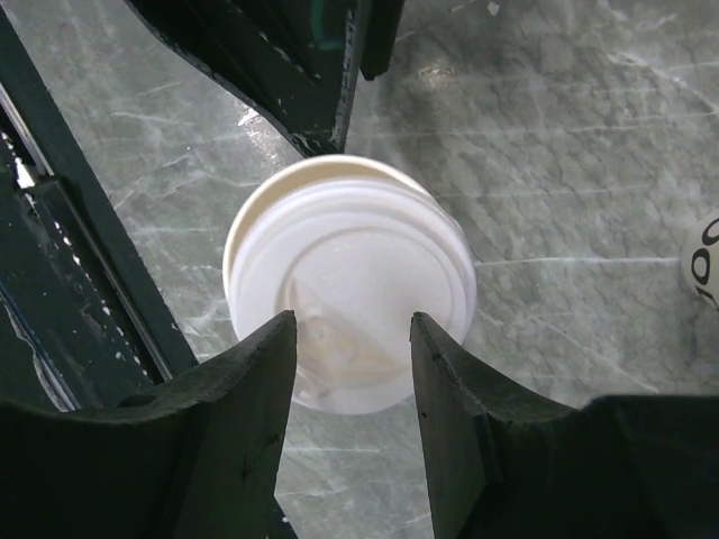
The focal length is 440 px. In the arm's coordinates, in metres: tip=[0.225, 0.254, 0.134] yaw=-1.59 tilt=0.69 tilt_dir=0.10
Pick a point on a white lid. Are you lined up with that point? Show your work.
White lid: at (353, 253)
Spot straight below the gripper: (352, 319)
Offset right in the picture ≈ 0.001 m
Offset up in the picture ≈ 0.023 m
Picture right, in the arm's axes = (cos(yaw), sin(yaw)) = (cos(-1.59), sin(-1.59)) = (-0.019, -1.000)
Picture up, in the arm's axes = (-sin(yaw), cos(yaw)) = (1.000, -0.019)
Move = offset right × picture right + offset up × picture up = 0.001 × (-0.019, -1.000) + 0.023 × (1.000, -0.019) = (0.023, -0.001) m
Target = tip + move = (0.225, 0.254) + (0.023, -0.001) = (0.248, 0.253) m
Length of the move = √(0.023² + (-0.001)²) = 0.023 m
Lined up (within 0.02 m)? 0.023 ≥ 0.02, so no
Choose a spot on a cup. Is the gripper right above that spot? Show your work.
Cup: at (700, 252)
Spot straight below the gripper: (352, 319)
Offset right in the picture ≈ 0.172 m
Offset up in the picture ≈ 0.010 m
Picture right, in the arm's axes = (cos(yaw), sin(yaw)) = (cos(-1.59), sin(-1.59)) = (-0.019, -1.000)
Picture up, in the arm's axes = (-sin(yaw), cos(yaw)) = (1.000, -0.019)
Move = offset right × picture right + offset up × picture up = 0.172 × (-0.019, -1.000) + 0.010 × (1.000, -0.019) = (0.007, -0.172) m
Target = tip + move = (0.225, 0.254) + (0.007, -0.172) = (0.232, 0.082) m
Length of the move = √(0.007² + (-0.172)²) = 0.172 m
Lined up (within 0.02 m)? 0.172 ≥ 0.02, so no
